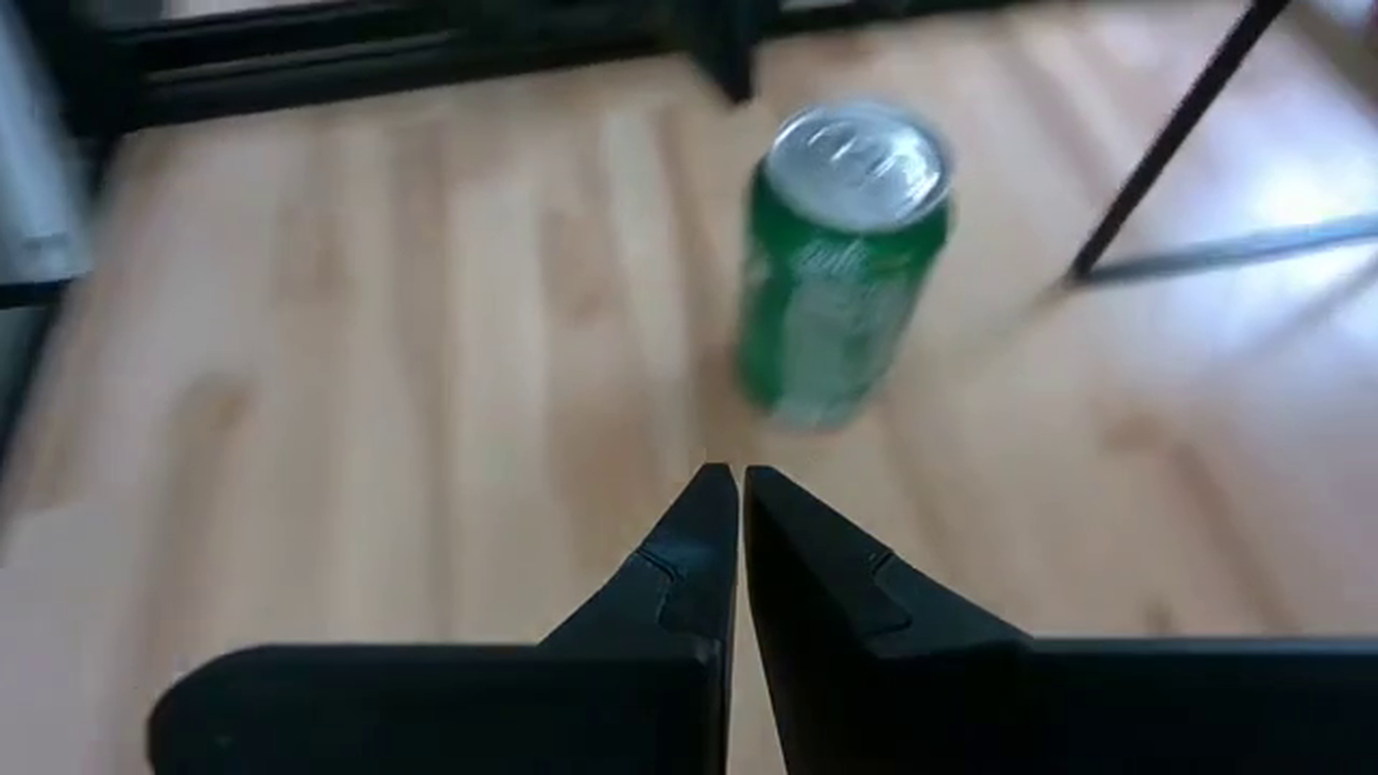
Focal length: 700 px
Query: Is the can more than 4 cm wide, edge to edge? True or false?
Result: True.
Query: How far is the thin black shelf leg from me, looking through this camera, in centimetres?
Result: Depth: 25.0 cm.
